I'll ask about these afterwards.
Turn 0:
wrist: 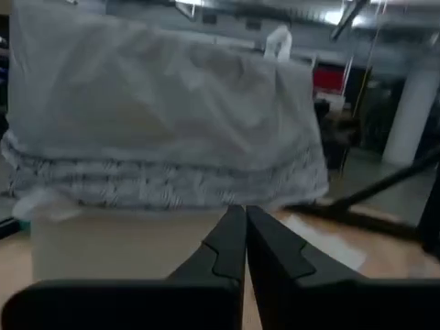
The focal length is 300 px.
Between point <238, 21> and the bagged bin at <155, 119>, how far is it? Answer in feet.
15.2 feet

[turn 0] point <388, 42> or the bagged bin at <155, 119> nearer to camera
The bagged bin at <155, 119>

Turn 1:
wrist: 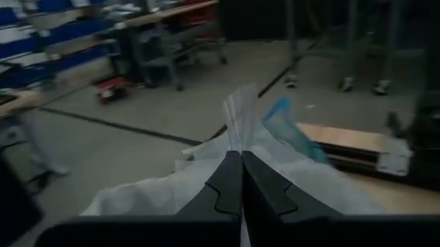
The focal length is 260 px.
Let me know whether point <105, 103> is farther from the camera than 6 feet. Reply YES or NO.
YES

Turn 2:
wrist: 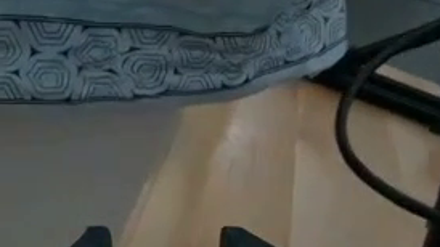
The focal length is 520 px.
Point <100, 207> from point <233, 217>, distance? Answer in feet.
0.6 feet

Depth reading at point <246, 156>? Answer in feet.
1.8 feet

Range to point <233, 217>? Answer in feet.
1.6 feet

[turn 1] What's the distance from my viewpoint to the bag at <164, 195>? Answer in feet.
0.7 feet

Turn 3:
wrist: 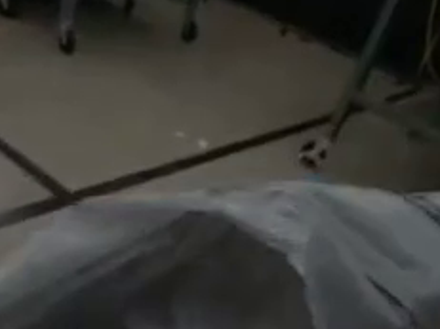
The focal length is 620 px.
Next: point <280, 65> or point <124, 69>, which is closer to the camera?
Point <124, 69>

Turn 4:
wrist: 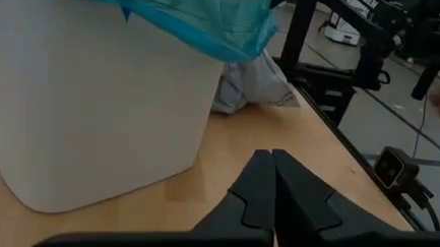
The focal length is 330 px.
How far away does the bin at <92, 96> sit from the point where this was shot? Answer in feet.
0.8 feet

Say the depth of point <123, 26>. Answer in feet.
0.7 feet

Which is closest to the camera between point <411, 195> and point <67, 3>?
Point <67, 3>

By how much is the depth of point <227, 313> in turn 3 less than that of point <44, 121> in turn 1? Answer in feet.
11.0 feet

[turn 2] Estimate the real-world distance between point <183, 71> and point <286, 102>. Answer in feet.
1.6 feet

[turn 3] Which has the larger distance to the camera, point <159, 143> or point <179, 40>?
Point <179, 40>

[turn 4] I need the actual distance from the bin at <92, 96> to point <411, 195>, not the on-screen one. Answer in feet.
1.3 feet

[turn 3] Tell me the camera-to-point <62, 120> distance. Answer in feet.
8.9 feet

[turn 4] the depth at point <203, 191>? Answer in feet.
1.2 feet

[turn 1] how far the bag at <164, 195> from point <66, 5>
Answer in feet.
16.7 feet

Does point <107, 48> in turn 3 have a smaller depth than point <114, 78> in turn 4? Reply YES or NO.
NO

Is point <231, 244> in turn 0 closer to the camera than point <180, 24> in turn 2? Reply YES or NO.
YES

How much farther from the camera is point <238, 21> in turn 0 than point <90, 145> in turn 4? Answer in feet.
13.3 feet

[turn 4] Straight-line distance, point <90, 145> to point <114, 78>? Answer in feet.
0.2 feet

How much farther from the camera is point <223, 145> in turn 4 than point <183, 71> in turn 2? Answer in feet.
0.7 feet

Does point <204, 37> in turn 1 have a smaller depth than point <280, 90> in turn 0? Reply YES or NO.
NO

